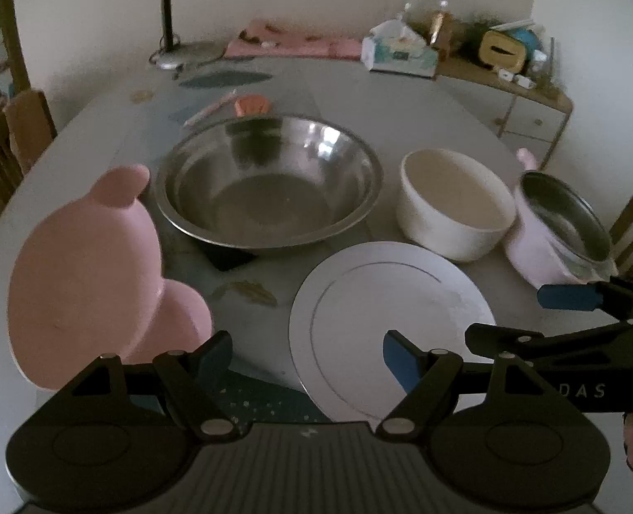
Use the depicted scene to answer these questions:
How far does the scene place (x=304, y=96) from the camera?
472 millimetres

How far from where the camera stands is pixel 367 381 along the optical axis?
0.639 ft

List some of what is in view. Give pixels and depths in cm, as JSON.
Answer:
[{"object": "white bowl", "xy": [452, 205], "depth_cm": 28.9}, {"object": "wide steel bowl", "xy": [266, 185], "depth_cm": 30.5}, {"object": "white plate", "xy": [389, 317], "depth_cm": 22.7}, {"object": "pink bear-shaped plate", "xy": [84, 275], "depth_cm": 22.1}]

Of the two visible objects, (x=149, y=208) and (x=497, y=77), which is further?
(x=497, y=77)

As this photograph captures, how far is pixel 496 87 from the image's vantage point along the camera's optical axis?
0.662m

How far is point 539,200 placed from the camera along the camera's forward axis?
0.266 metres

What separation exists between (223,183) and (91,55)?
3.085 feet

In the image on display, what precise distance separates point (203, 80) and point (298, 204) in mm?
432

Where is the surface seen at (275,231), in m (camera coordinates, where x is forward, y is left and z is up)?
(0.271, 0.036, 0.023)

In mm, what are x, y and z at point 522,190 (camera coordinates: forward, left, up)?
(230, -186, 60)

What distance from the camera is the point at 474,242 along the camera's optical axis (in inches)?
8.92

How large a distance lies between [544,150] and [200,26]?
48.82 inches

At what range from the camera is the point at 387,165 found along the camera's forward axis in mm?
354

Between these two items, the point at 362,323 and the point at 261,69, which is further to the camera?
the point at 261,69

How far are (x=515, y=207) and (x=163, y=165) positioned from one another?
315 mm

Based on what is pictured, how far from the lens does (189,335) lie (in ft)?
0.607

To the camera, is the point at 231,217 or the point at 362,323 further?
the point at 231,217

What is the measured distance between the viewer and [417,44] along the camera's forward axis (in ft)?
1.843
